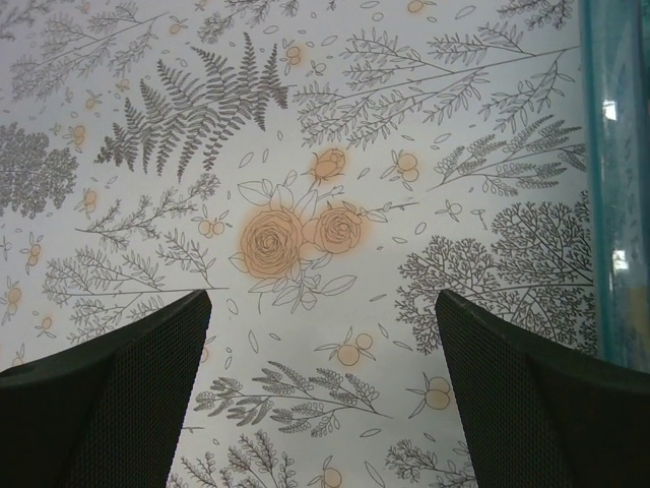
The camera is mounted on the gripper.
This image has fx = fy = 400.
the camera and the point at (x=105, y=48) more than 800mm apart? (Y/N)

N.

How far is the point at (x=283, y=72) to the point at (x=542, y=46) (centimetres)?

14.7cm.

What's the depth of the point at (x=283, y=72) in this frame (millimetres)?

253mm.

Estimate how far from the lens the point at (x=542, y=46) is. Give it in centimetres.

20.3cm.

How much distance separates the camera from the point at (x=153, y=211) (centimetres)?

26.6cm.

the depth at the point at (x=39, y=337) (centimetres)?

27.8cm.

